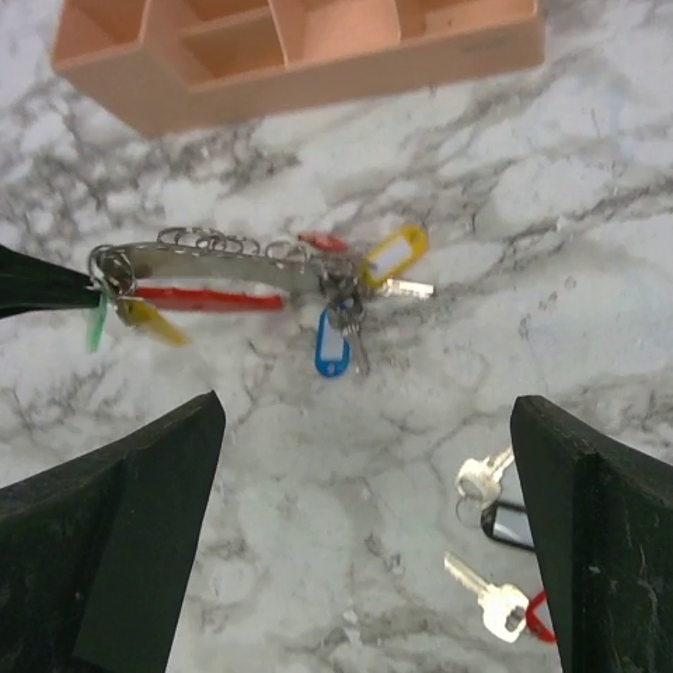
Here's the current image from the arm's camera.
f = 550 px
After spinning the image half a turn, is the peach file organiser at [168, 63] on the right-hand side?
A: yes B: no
A: yes
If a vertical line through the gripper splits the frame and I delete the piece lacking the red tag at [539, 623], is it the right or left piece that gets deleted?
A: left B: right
A: left
